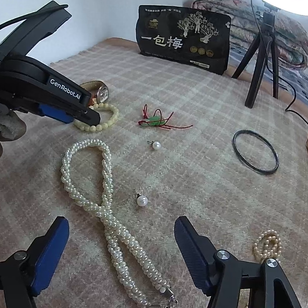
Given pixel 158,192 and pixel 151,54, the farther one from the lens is pixel 151,54.
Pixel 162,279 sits 0.101 meters from the camera.
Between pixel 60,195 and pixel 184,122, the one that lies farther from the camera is pixel 184,122.
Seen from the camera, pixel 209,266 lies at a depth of 0.067 meters.
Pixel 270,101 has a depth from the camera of 0.316 meters.
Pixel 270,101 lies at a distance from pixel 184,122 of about 0.239 meters.
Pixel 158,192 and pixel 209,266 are 0.092 meters apart.
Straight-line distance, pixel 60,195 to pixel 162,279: 0.113 meters.
